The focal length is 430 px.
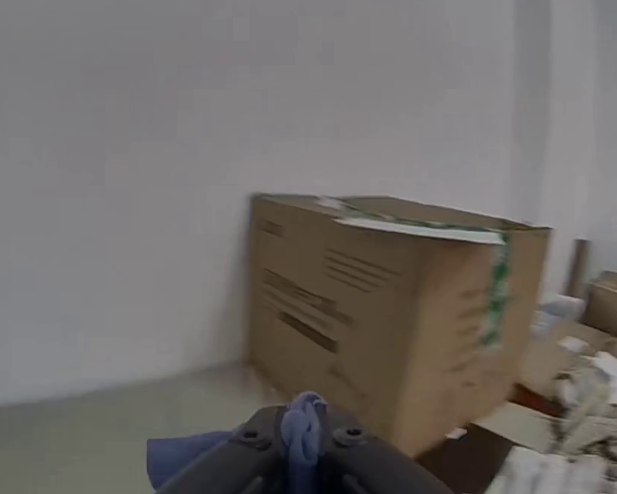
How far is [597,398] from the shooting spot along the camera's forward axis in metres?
0.92

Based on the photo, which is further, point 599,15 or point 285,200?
point 599,15

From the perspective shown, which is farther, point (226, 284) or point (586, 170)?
point (586, 170)

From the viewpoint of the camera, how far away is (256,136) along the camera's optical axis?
1.15 meters

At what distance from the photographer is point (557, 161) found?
2.06 meters

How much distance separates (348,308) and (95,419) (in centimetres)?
64.4

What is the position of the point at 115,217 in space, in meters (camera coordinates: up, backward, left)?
(0.069, -0.965, 0.466)

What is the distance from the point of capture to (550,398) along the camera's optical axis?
3.382ft

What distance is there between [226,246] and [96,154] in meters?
0.43

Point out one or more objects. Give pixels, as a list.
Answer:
- blue cloth (305, 448)

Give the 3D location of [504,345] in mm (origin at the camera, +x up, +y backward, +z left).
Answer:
(-247, -981, -488)

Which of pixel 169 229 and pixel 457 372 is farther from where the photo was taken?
pixel 169 229

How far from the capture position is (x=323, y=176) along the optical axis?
1311 mm

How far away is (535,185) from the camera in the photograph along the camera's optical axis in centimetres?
196.0

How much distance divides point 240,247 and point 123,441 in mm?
606

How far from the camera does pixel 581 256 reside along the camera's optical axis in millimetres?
2455

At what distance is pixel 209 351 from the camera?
1202 mm

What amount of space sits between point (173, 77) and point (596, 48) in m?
2.75
